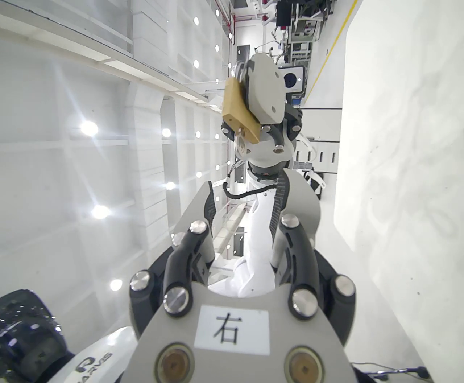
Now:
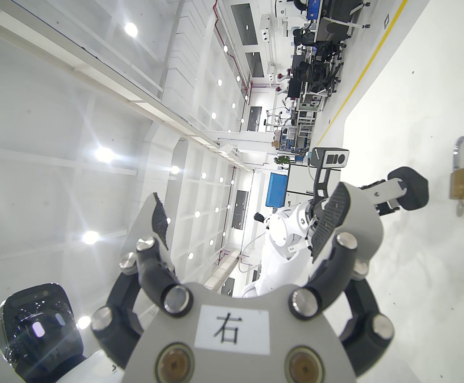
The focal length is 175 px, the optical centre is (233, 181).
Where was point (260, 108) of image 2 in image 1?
[248, 46]
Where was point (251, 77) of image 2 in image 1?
[232, 9]
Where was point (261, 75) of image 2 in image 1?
[244, 4]
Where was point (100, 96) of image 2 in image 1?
[64, 63]
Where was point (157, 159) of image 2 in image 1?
[144, 124]
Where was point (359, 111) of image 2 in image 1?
[365, 14]
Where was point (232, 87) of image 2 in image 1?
[211, 25]
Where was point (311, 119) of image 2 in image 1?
[306, 52]
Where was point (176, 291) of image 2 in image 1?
on the gripper
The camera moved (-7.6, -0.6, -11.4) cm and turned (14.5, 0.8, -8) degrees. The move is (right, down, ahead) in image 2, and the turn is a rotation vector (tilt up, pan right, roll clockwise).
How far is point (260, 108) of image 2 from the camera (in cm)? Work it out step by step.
Match in image 1: (248, 46)
Lens distortion: small
With the camera's turn undone = (248, 46) rotated by (-14.5, -0.8, 8) degrees = (257, 109)
Parallax in x = 257 - 260 = -3 px, too small to triangulate
Depth ~ 753.9 cm
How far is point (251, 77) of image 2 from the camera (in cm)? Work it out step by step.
Match in image 1: (232, 9)
Lens distortion: too large to triangulate
Depth ~ 772.2 cm
